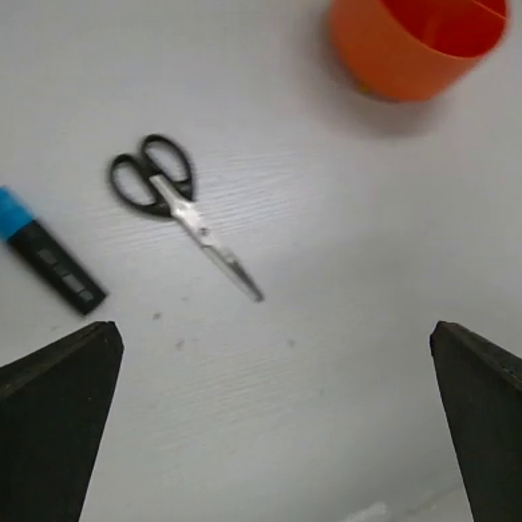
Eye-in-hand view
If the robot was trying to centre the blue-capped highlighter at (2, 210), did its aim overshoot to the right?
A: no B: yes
B
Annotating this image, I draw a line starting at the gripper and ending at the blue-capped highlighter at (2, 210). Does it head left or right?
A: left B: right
A
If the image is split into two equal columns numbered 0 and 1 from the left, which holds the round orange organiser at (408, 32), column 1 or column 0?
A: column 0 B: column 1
B
